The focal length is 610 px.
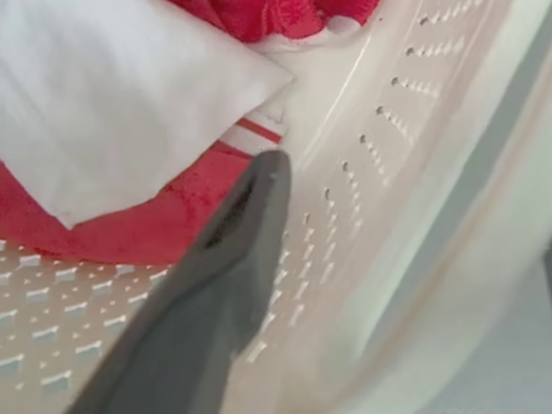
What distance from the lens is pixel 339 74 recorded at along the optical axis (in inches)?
9.26

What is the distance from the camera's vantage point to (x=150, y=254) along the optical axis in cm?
22.9

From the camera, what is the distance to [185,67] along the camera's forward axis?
0.223m

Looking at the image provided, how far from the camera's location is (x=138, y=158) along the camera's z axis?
0.229 metres

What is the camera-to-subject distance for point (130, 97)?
0.737ft

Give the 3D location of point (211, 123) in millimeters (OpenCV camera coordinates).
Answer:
(-23, -31, 228)

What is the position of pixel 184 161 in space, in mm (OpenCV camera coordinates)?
(-33, -17, 230)

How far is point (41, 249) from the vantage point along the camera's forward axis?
0.237 m

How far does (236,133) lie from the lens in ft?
0.773

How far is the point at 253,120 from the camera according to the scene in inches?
9.34

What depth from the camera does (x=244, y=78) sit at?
0.738ft

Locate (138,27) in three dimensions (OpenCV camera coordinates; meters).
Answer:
(-0.048, -0.063, 0.219)
